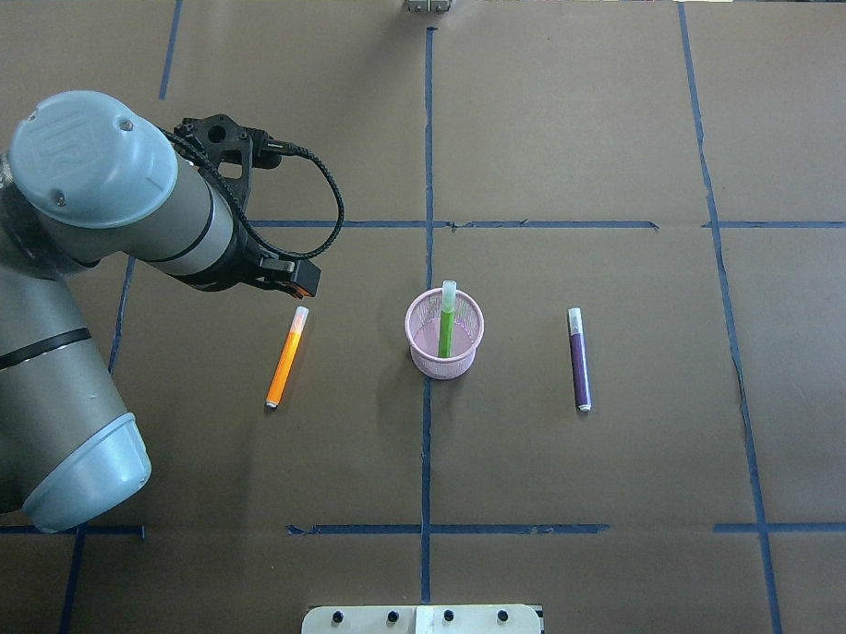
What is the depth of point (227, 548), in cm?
74.4
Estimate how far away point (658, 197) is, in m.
0.917
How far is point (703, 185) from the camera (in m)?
0.929
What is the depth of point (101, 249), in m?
0.398
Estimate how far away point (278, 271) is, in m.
0.569
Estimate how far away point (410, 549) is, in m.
0.751
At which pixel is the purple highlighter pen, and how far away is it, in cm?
(575, 316), 85.2 cm
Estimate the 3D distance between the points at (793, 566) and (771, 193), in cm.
49.7
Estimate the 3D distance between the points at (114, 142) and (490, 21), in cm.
80.3
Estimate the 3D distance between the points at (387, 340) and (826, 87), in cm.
77.3
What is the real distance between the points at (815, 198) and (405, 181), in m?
0.582
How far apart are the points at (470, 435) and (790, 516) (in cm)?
38.9
